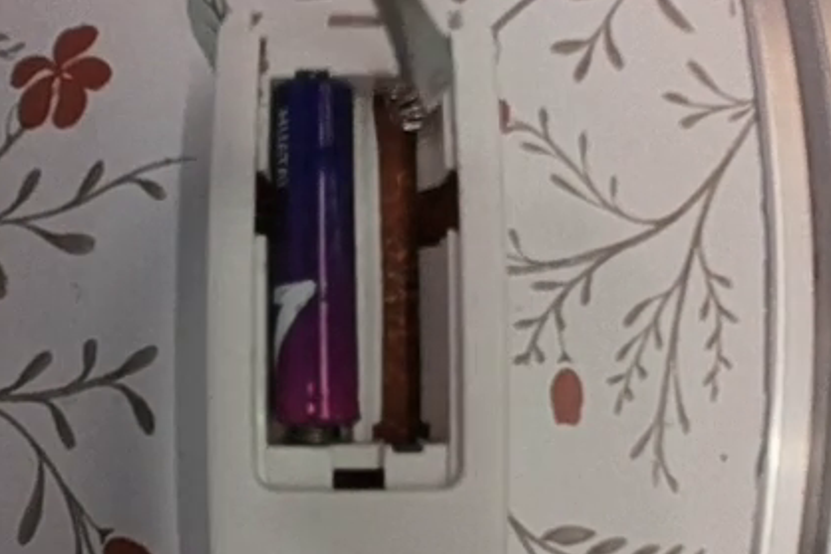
Question: So how long's the purple-blue battery?
[A] 186 mm
[B] 45 mm
[C] 380 mm
[D] 91 mm
Answer: B

Question: Depth estimate for the purple-blue battery, please.
[A] 77 mm
[B] 160 mm
Answer: A

